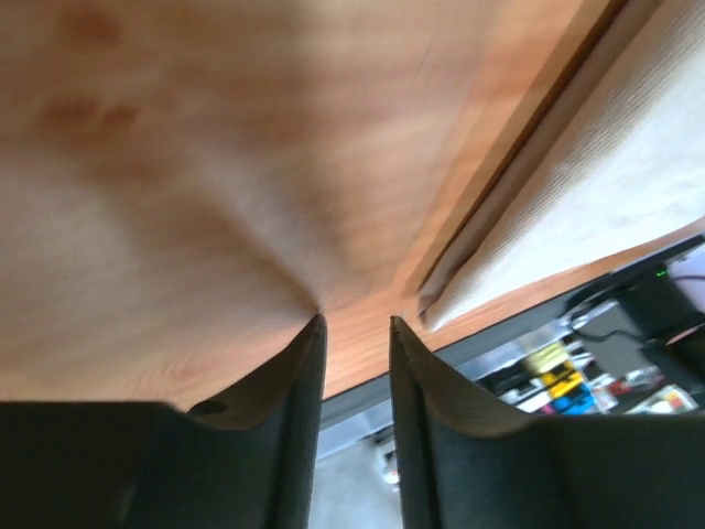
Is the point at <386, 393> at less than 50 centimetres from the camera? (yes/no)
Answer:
yes
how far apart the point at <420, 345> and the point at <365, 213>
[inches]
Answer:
1.6 inches
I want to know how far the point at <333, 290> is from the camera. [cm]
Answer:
13.6 centimetres
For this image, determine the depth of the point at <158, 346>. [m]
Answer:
0.115 metres
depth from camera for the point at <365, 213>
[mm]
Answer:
103 millimetres
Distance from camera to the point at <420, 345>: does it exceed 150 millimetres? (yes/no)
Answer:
no
